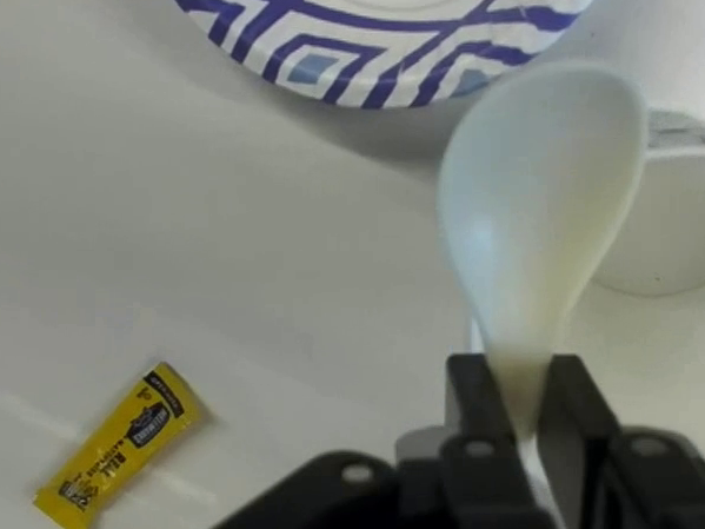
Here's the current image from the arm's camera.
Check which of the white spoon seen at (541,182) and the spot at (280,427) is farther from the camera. The spot at (280,427).
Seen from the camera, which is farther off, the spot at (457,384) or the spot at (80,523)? The spot at (80,523).
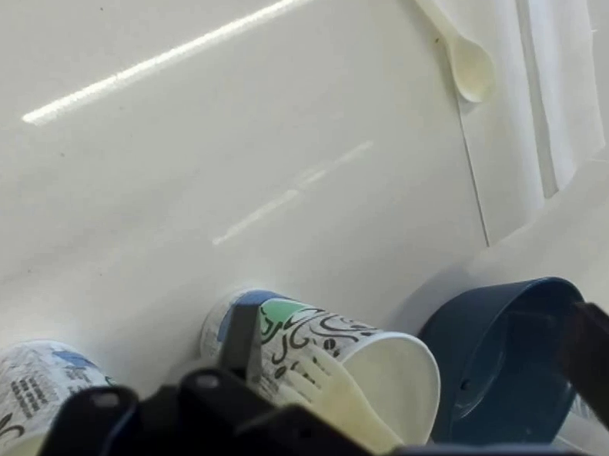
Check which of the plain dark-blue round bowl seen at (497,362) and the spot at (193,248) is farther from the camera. The plain dark-blue round bowl seen at (497,362).
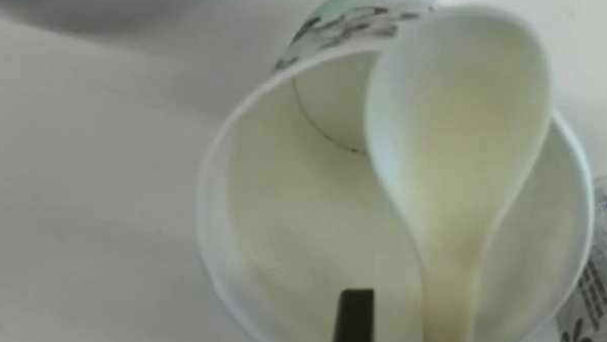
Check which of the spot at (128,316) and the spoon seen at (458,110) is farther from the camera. The spot at (128,316).
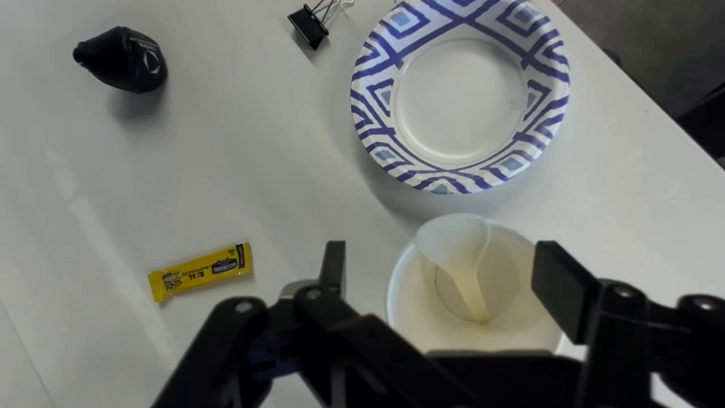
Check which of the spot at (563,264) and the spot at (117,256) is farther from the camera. The spot at (117,256).
